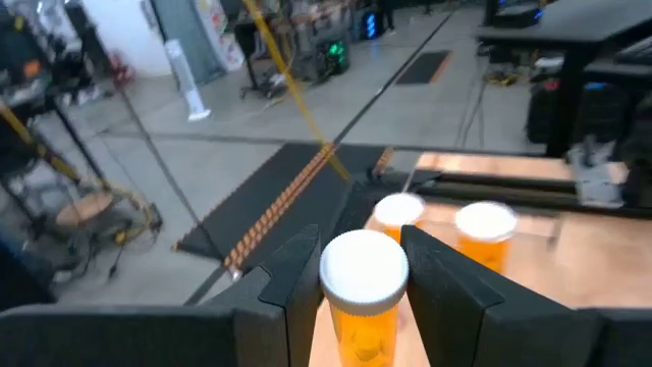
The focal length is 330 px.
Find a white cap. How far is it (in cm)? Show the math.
Pixel: (363, 263)
Opposite edges: (320, 272), (408, 272)
Span in pixels = 408 - 320 = 88 px
Real span ≈ 2.4 cm
Distance = focal length × real span / span in pixels = 330 × 2.4 / 88 = 9.0 cm
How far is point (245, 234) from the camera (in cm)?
203.2
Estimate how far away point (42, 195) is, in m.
2.663
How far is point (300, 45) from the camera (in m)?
4.432
